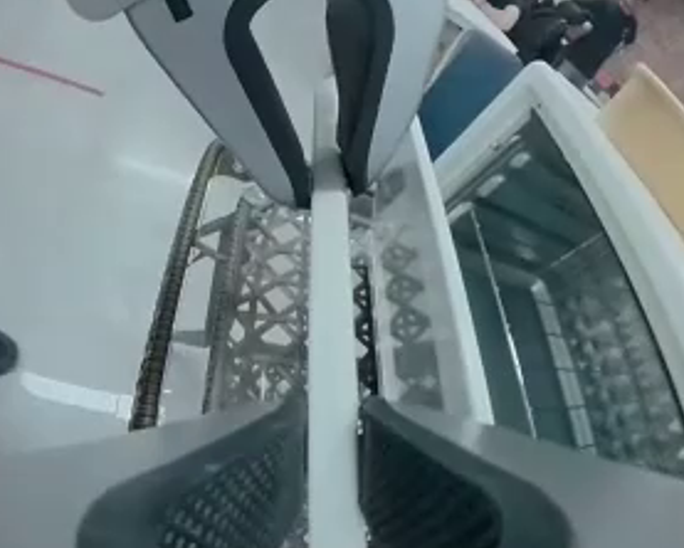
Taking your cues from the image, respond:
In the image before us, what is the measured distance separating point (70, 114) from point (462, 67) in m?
1.247

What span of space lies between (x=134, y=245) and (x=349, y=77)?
3.382 feet

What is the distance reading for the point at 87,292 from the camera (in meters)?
0.863

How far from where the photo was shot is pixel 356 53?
0.430 ft

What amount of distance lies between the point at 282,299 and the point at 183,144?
3.609ft

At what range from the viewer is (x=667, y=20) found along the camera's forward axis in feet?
8.345

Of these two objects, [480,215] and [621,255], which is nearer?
[621,255]

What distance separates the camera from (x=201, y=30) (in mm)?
100

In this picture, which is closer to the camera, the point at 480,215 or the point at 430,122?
the point at 480,215

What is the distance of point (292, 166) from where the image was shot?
0.141 m

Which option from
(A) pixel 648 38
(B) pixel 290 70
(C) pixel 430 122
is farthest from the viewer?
(A) pixel 648 38

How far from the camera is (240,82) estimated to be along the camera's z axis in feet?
0.371

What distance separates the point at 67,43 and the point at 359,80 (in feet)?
5.548

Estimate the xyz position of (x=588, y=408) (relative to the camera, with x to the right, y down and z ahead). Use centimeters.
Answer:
(27.2, 15.6, 36.9)

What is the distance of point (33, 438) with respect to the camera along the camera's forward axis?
2.157 feet

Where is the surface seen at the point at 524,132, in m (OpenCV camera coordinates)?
(0.141, -0.106, 0.257)

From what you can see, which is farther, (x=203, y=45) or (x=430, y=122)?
(x=430, y=122)

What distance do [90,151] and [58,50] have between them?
21.98 inches

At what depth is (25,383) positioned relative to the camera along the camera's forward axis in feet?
2.300

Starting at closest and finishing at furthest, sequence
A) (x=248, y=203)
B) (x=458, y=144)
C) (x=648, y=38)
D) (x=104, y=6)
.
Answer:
(x=104, y=6) → (x=458, y=144) → (x=248, y=203) → (x=648, y=38)

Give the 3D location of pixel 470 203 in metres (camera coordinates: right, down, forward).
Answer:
(0.117, -0.063, 0.327)

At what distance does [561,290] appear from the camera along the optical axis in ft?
1.399

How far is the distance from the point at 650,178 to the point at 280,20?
2.496m
